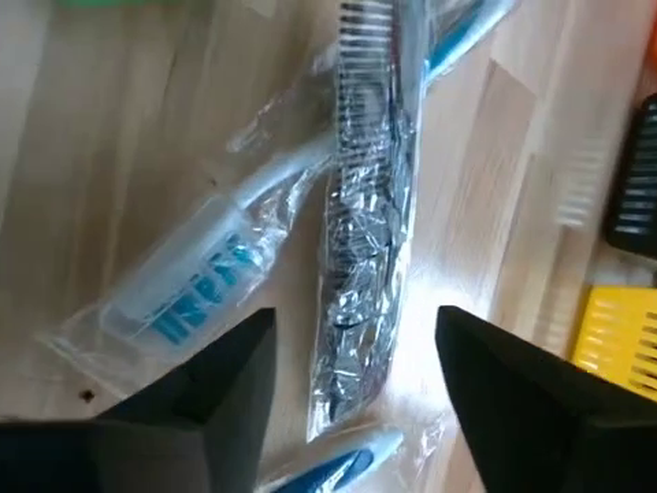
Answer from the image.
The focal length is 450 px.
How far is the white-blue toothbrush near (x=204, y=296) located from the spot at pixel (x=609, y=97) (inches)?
About 9.6 inches.
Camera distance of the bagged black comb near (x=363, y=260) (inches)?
About 4.7 inches.
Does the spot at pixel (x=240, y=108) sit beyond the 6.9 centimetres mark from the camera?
Yes.
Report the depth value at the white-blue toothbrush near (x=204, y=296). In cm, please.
About 10.1 centimetres.
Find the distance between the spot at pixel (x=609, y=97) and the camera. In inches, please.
About 9.3 inches.
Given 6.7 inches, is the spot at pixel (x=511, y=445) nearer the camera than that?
Yes.
